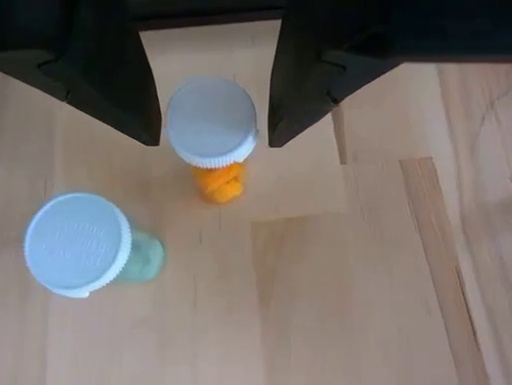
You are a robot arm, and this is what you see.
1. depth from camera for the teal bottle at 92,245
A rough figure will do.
90 mm
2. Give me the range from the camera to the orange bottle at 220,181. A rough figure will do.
151 mm
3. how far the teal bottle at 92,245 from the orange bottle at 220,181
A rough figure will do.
69 mm
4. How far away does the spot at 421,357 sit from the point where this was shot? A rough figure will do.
149 mm
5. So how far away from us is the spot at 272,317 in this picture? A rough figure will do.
152 mm
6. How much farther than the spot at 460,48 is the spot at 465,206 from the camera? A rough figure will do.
133 mm
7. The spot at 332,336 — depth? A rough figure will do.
150 mm
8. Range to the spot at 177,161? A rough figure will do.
171 mm
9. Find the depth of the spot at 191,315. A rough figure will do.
151 mm
